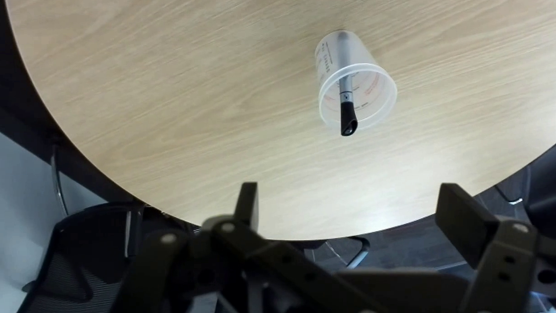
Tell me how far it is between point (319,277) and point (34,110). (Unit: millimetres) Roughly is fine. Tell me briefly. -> Straight line: 1656 mm.
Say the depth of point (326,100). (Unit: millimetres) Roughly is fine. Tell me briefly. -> That's 416 mm.
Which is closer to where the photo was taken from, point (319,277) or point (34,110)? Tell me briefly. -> That would be point (319,277).
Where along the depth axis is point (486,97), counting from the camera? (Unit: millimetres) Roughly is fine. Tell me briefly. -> It's about 544 mm away.
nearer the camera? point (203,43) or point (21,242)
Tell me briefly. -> I'd say point (203,43).
